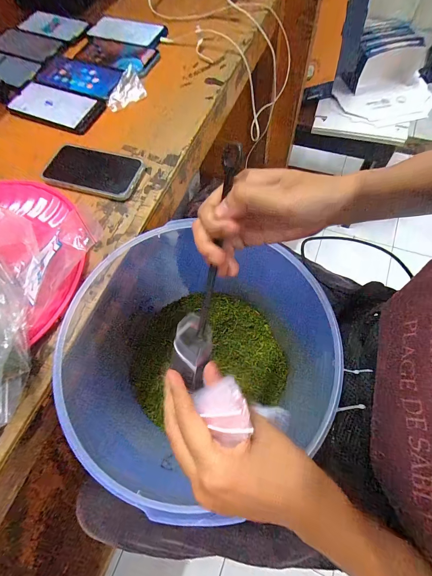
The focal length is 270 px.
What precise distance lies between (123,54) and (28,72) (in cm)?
17.6

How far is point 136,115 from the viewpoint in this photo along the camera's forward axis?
1.452 ft

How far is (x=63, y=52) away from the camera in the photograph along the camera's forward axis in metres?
0.510

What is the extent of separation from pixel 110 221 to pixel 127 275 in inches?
3.05

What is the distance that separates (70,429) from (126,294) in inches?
7.83

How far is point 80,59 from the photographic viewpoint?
19.72 inches

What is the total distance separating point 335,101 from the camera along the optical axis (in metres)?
0.859

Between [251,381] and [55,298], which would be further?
[251,381]

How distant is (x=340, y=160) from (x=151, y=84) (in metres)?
0.768

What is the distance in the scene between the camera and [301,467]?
178 mm

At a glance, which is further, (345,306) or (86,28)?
(86,28)

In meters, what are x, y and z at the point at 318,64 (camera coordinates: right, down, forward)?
(0.304, -0.664, 0.796)

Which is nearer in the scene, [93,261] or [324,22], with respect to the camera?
[93,261]

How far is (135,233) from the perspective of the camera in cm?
35.8

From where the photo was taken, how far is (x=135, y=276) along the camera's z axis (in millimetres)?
399

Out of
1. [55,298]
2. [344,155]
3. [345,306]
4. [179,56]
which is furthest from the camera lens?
[344,155]

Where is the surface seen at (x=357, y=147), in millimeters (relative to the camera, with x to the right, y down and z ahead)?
(480, -475, 907)

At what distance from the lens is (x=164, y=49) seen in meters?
0.509

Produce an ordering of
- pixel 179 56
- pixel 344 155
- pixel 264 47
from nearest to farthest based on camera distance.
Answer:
pixel 179 56, pixel 264 47, pixel 344 155

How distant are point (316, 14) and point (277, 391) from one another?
84.6 centimetres

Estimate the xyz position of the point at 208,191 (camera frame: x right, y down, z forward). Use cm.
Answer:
(-3.0, -39.6, 109.6)

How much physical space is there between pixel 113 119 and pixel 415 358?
0.530 m

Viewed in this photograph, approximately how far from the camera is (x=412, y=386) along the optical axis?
21.0 cm
